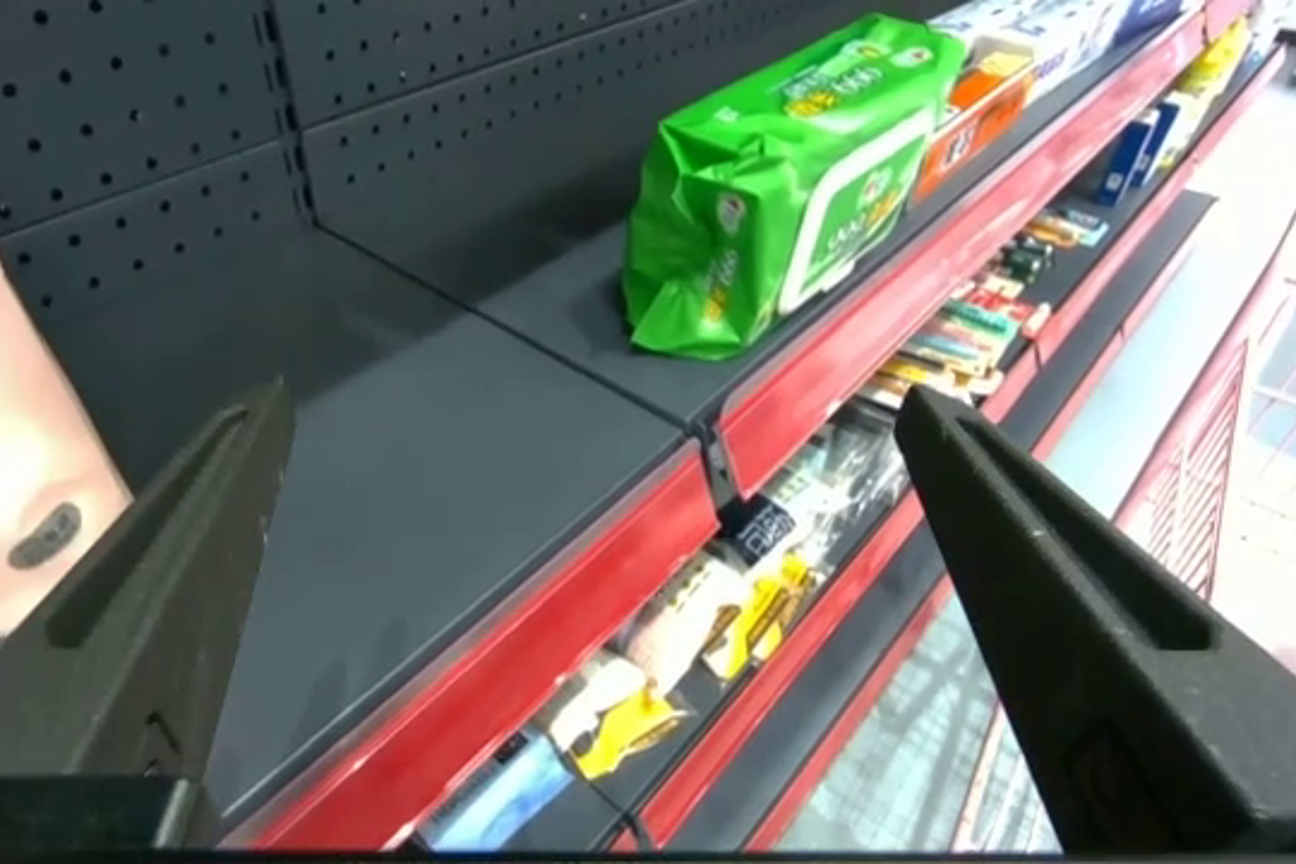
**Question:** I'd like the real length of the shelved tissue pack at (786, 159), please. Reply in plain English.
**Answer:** 21.5 centimeters end to end.

